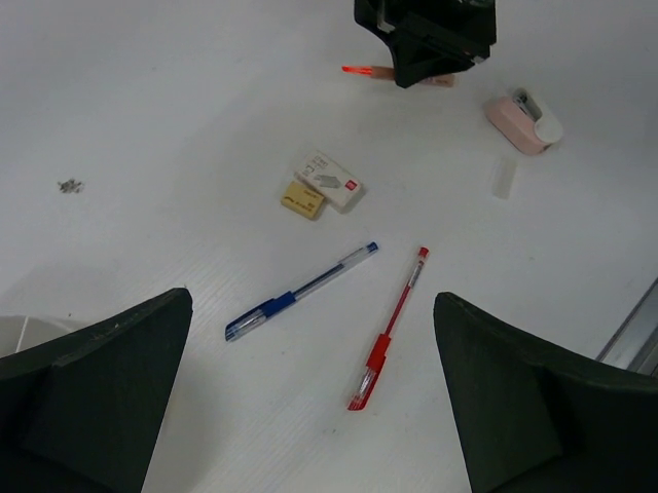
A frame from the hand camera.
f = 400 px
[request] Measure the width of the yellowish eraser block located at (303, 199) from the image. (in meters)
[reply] That'd be about 0.025 meters.
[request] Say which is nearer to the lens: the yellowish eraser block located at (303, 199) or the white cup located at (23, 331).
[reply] Should be the white cup.
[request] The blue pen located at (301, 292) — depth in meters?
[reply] The blue pen located at (301, 292) sits about 0.338 meters away.
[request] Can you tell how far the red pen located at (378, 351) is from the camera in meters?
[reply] The depth is 0.325 meters.
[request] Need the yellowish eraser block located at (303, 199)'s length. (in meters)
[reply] Roughly 0.036 meters at its longest.
